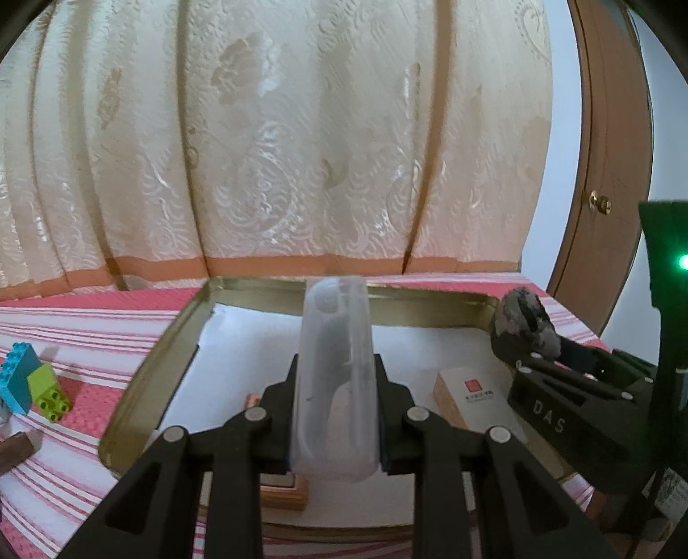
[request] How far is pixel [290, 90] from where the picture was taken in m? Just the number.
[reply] 0.235
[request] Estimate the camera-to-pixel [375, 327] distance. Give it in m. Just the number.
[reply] 0.265
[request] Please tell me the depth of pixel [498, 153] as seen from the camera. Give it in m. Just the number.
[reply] 0.319
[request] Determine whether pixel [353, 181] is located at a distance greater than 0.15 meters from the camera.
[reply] Yes
